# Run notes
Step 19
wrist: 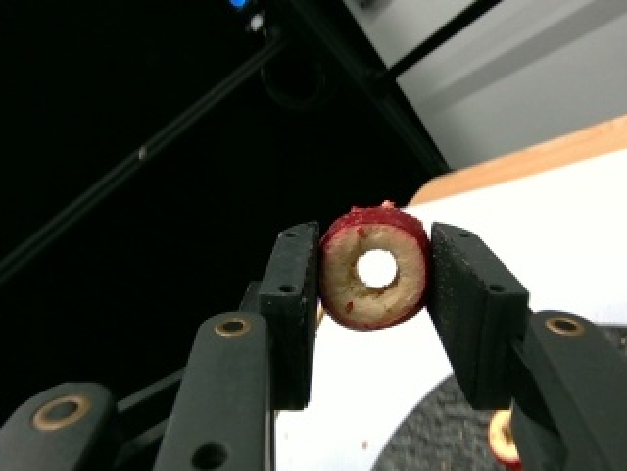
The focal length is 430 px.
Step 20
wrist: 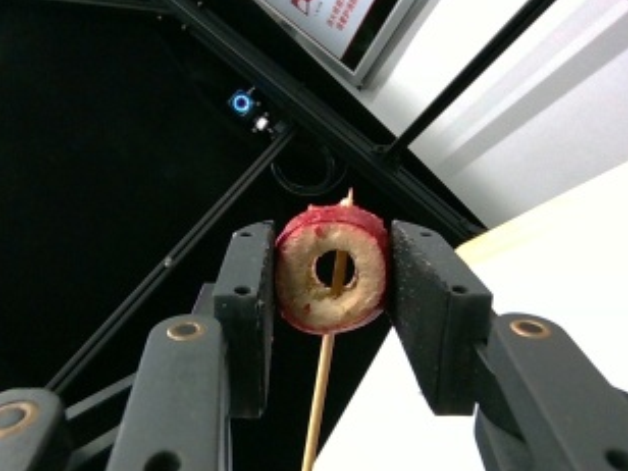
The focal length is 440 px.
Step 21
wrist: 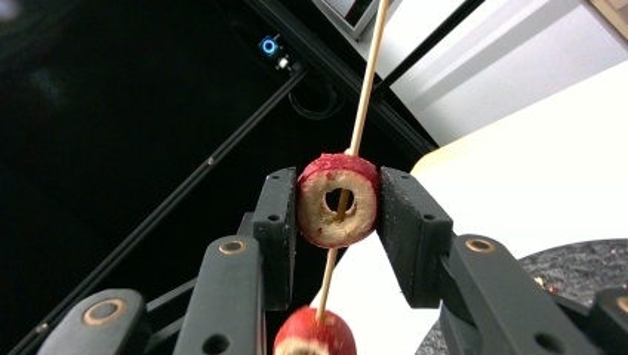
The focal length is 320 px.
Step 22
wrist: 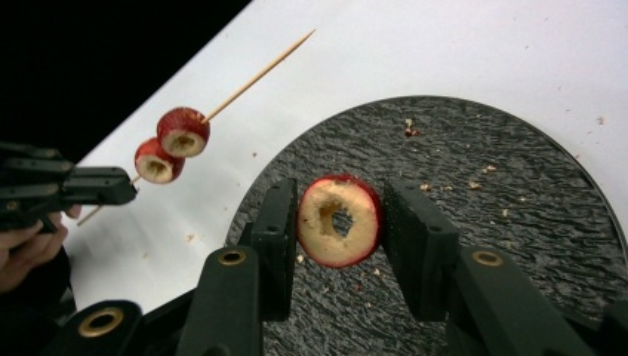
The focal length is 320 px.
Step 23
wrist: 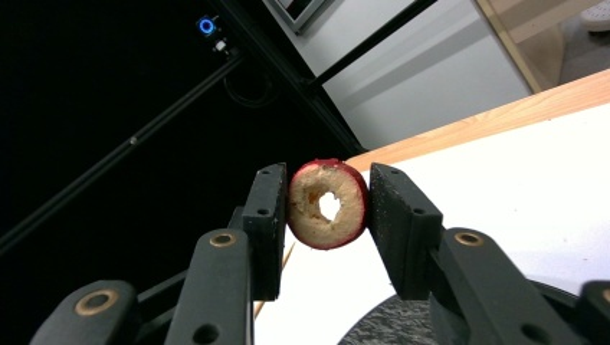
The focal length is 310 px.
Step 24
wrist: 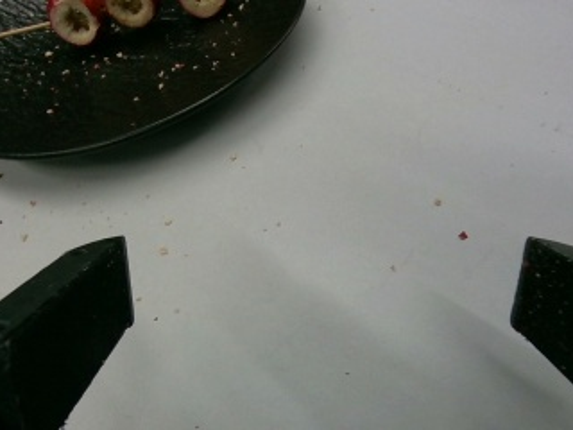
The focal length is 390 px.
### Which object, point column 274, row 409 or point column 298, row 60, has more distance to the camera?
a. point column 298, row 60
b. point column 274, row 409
a.

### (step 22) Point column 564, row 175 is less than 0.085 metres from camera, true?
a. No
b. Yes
a.

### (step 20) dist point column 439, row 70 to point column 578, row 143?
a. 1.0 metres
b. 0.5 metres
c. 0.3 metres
b.

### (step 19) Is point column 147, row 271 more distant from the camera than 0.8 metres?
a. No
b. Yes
b.

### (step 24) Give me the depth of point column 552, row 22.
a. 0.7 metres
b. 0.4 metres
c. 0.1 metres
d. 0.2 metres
d.

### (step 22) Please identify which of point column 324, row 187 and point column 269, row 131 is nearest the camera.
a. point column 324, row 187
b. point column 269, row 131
a.

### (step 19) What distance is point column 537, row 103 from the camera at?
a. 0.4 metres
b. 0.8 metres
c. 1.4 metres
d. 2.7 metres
c.

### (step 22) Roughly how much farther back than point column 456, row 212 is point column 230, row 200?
0.1 metres

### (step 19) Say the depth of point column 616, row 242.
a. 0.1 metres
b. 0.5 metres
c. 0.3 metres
c.

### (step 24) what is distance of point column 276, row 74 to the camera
0.2 metres

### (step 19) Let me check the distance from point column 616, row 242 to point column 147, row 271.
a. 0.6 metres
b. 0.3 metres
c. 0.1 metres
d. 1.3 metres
d.

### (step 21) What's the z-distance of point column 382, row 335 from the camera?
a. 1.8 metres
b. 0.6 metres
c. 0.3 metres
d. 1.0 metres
c.

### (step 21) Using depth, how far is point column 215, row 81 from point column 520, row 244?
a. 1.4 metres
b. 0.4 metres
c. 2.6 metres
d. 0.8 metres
a.

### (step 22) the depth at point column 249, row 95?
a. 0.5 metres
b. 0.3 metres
b.

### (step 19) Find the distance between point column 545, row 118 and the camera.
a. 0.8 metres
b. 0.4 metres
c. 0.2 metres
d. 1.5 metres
d.

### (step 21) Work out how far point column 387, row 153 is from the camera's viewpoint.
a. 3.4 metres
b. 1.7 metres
b.

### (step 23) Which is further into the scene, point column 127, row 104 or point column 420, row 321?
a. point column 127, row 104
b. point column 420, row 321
a.

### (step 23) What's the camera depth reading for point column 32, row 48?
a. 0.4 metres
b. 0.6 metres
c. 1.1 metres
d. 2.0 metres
c.

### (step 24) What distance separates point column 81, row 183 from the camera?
0.2 metres

